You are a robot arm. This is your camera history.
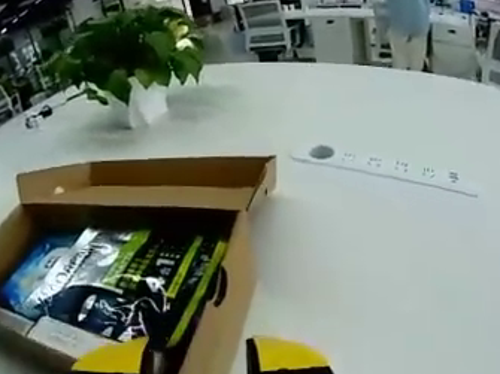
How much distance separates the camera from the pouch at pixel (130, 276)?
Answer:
Approx. 23.4cm
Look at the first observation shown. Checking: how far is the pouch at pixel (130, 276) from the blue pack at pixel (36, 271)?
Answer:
Approx. 16.5cm
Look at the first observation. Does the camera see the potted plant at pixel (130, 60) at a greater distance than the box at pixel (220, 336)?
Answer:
Yes
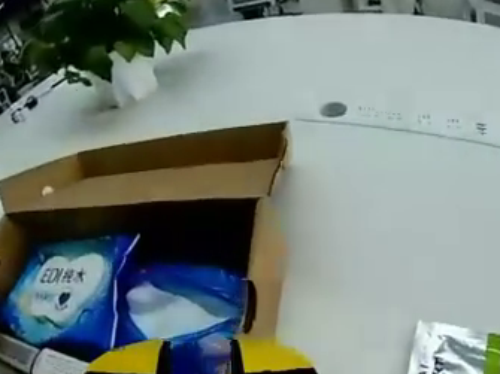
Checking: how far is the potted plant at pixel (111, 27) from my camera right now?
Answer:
Approx. 49.6cm
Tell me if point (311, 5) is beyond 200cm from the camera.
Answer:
Yes
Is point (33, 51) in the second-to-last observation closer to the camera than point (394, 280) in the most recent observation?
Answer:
No
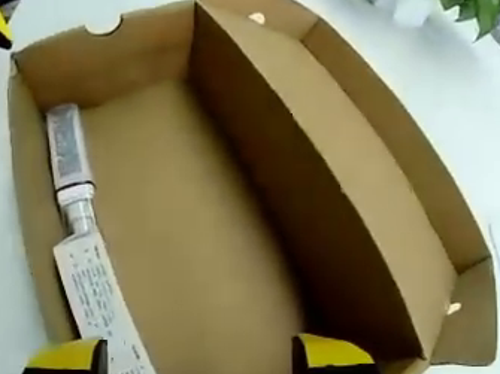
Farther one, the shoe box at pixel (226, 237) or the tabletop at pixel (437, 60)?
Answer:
The tabletop
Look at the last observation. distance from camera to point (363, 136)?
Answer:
Approx. 25.1cm
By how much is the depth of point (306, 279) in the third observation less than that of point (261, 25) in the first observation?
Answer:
275.3cm
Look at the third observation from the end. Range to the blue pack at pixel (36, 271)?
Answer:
Approx. 29.5cm
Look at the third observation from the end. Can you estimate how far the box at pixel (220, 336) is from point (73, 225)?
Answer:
Approx. 22.5cm
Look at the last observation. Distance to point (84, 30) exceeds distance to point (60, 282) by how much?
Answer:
Approx. 5.2cm
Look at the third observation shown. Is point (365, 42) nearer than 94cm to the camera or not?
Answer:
Yes
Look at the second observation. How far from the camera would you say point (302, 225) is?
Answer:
Approx. 29.2cm
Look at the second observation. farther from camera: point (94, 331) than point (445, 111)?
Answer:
No
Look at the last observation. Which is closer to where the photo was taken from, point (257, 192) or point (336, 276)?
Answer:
Point (336, 276)
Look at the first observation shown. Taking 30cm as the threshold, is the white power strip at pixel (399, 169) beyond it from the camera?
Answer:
Yes
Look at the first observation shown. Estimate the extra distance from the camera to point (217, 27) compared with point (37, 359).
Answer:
Approx. 480.0cm
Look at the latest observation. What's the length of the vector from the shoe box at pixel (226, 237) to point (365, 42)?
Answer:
Approx. 35.8cm
